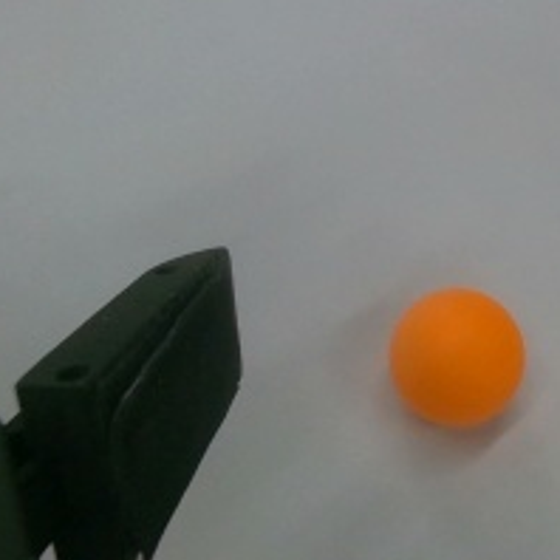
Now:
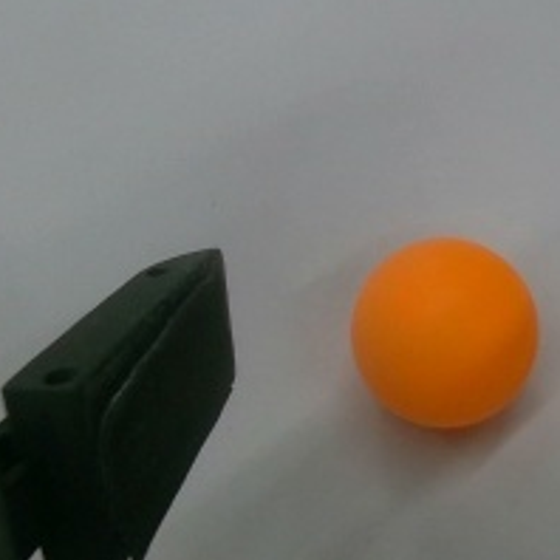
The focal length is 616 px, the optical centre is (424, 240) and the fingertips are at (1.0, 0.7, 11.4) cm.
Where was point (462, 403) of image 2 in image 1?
[471, 405]
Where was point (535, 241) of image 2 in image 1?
[522, 289]
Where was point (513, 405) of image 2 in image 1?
[504, 412]
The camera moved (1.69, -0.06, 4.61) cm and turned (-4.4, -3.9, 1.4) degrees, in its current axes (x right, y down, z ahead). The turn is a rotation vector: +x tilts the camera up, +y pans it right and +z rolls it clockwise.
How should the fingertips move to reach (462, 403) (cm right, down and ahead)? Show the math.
In image 1: (471, 405)
Lens distortion: small
Without the rotation = (471, 405) rotated by (4.4, 3.9, -1.4) degrees = (516, 355)
Parallax in x = 516 − 462 = 54 px
Pixels from centre = 516 − 424 = 92 px
Depth = (focal length × move right − pixels from centre × move ahead) ÷ parallax = (616 × 1.69 − 92 × 4.61) ÷ 54 = (1041.04 − 424.12) ÷ 54 = 616.92 ÷ 54 = 11.4 cm
Right of the camera = (x − centre x) × depth ÷ focal length = (462 − 424) × 11.4 ÷ 616 = 0.7 cm
Down from the camera = (y − centre y) × depth ÷ focal length = (403 − 240) × 11.4 ÷ 616 = 3.0 cm
From the fingertips = (right, down, depth) − fingertips = (0.7, 3.0, 11.4) − (1.0, 0.7, 11.4) = (-0.3, 2.3, 0.0) cm
Would closing now pinch that exact spot? no
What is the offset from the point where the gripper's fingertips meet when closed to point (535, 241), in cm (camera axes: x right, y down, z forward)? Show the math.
In image 1: (522, 289)
Lens distortion: small, but the point shifts too little to triangulate reliably
Depth by eye ≈ 17.1 cm
Right of the camera = (x − centre x) × depth ÷ focal length = (535 − 424) × 17.1 ÷ 616 = 3.1 cm
Down from the camera = (y − centre y) × depth ÷ focal length = (241 − 240) × 17.1 ÷ 616 = 0.0 cm
From the fingertips = (right, down, depth) − fingertips = (3.1, 0.0, 17.1) − (1.0, 0.7, 11.4) = (2.1, -0.7, 5.7) cm
Would closing now pinch that exact spot? no
